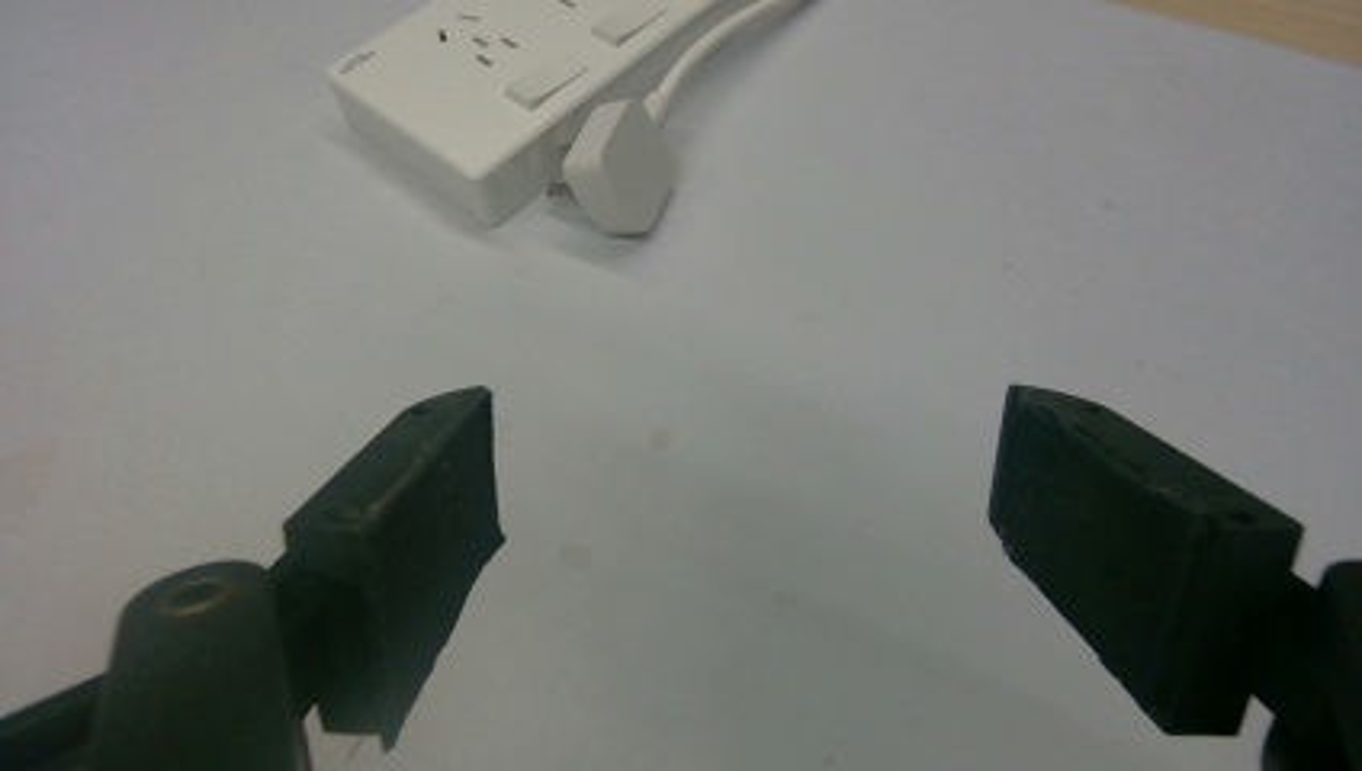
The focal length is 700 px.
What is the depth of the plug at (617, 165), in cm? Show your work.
True size ≈ 4.2 cm
Opposite edges: (592, 114), (649, 229)
Size in the image = √((649 - 592)² + (229 - 114)²) = 128 px
Depth = focal length × true size / size in the image = 700 × 4.2 / 128 = 23.0 cm
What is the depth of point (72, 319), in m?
0.233
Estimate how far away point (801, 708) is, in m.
0.175
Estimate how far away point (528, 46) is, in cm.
25.9
